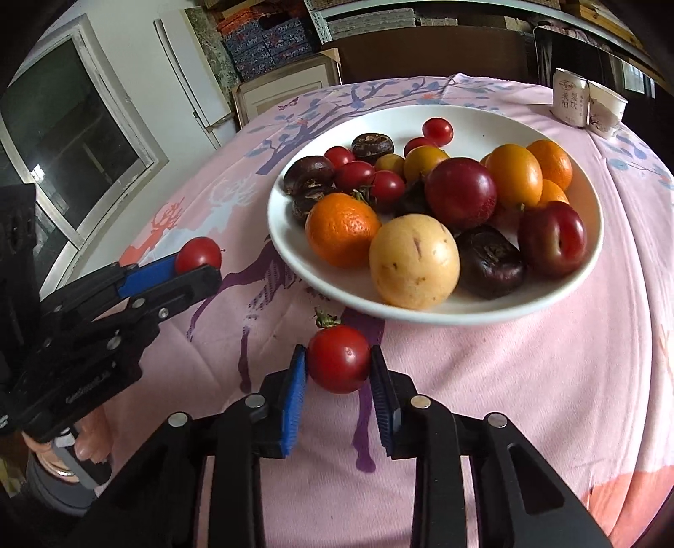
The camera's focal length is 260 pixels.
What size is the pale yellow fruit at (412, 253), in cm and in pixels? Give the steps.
True size ≈ 4.1 cm
Edges: (407, 214), (421, 310)
Size in pixels = √((421 − 407)² + (310 − 214)²) = 97 px
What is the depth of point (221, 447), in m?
0.055
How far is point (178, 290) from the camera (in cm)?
11.2
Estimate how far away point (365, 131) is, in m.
0.238
